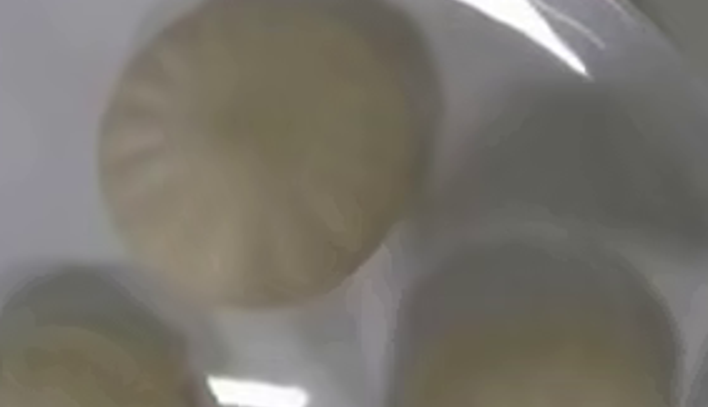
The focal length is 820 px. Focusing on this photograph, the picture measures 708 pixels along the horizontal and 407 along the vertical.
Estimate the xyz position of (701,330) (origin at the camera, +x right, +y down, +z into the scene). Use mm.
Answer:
(99, 36, 220)

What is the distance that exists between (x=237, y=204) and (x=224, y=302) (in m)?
0.028

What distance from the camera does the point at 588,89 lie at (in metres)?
0.222

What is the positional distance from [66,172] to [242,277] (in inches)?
2.23

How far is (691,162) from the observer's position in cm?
21.7

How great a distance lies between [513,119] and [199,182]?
8.7 centimetres

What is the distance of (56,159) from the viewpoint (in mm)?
241

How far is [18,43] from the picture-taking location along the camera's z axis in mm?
235

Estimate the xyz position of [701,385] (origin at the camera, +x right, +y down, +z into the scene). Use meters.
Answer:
(0.099, 0.052, 0.220)

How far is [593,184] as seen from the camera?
0.741 feet

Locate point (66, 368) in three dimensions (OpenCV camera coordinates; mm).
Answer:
(-76, 44, 233)

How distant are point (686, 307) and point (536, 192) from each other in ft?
0.178

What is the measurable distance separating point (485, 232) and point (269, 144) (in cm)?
6.4

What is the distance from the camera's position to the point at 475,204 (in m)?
0.234

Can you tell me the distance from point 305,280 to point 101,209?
6.1cm

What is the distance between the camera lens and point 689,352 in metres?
0.221

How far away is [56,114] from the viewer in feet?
0.784

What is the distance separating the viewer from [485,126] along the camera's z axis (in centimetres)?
23.2
